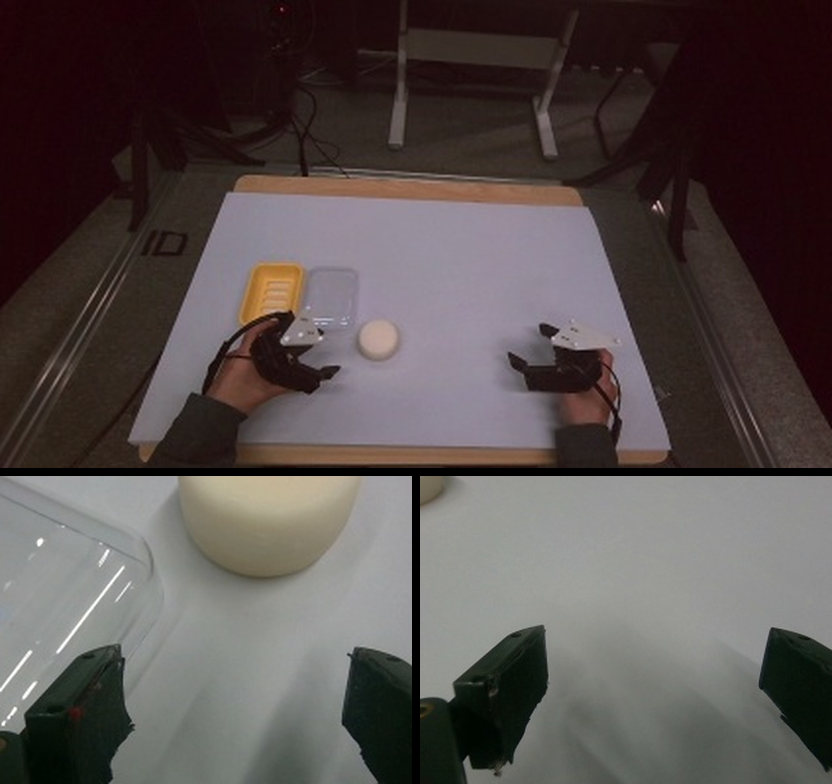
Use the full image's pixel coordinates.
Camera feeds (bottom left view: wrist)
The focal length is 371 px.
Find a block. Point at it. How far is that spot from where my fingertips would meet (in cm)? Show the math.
Where the fingertips would meet: at (235, 681), depth: about 11.2 cm
Block: at (270, 507), depth: about 11.5 cm
Forward = object depth - fingertip depth = 11.5 - 11.2 = 0.3 cm
Right of the fingertips: about 1.1 cm
Down from the fingertips: about -5.4 cm
Straight-line distance = sqrt(forward^2 + right^2 + down^2) = sqrt(0.3^2 + 1.1^2 + (-5.4)^2) = 5.5 cm
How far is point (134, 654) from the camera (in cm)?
14.3
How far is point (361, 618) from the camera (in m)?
0.14
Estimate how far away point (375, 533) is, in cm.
15.5
